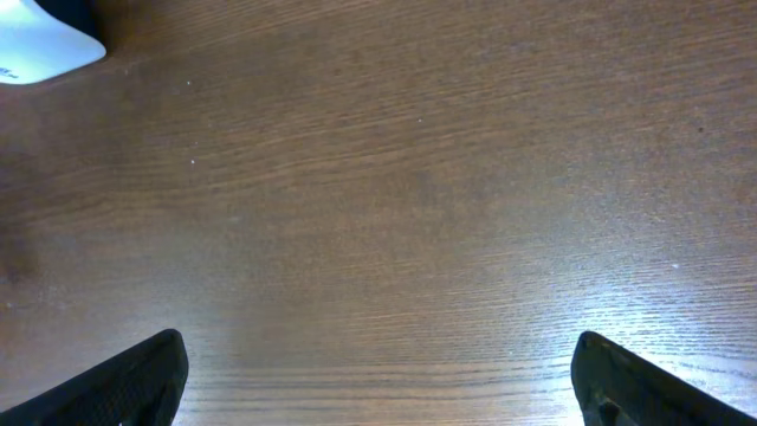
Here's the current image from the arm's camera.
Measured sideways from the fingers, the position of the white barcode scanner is 21 cm to the left.
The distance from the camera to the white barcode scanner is 24 cm.
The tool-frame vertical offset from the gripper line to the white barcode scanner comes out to 7 cm up.
